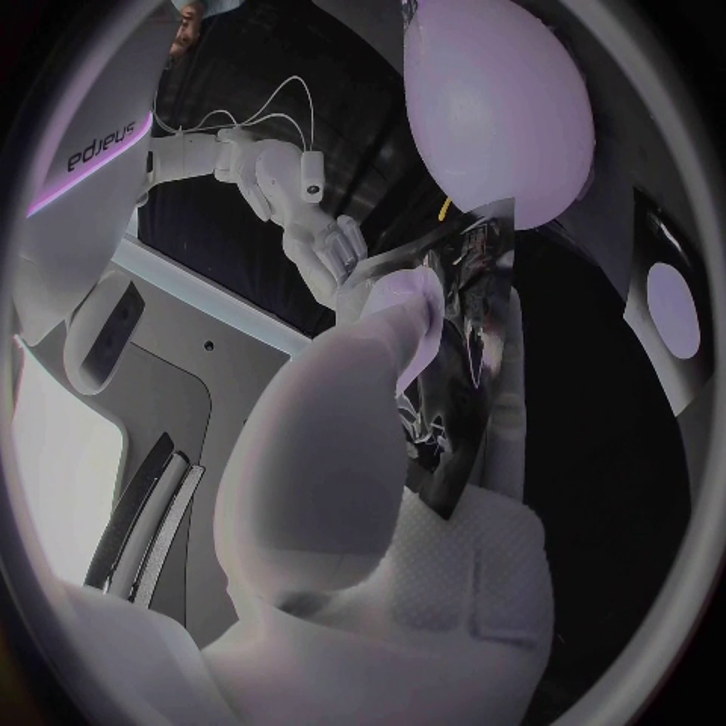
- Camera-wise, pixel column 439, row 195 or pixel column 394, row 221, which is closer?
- Pixel column 439, row 195.
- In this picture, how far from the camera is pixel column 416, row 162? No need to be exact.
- Approx. 862 millimetres.
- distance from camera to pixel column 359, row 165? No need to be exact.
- Approx. 903 millimetres.
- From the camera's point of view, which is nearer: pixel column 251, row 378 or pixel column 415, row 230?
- Pixel column 415, row 230.
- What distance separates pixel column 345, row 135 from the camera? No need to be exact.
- Approx. 794 millimetres.
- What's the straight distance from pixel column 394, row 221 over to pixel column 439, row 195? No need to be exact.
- Approx. 327 millimetres.
